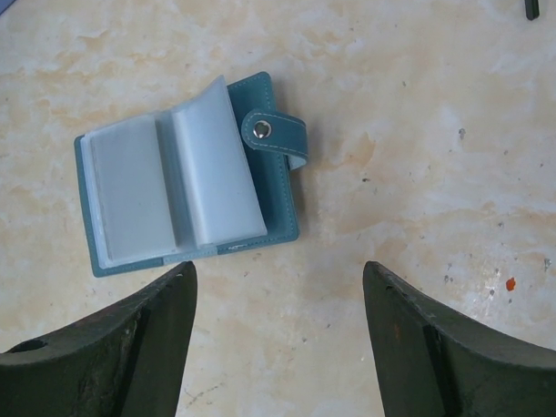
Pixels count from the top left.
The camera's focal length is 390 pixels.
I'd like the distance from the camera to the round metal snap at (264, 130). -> The camera sees the round metal snap at (264, 130) at a depth of 212 mm.
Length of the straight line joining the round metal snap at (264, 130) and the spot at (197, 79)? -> Measured point to point, the round metal snap at (264, 130) and the spot at (197, 79) are 89 mm apart.
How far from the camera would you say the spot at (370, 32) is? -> The distance from the camera to the spot at (370, 32) is 239 mm.
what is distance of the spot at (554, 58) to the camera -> Measured from the camera, the spot at (554, 58) is 210 mm away.
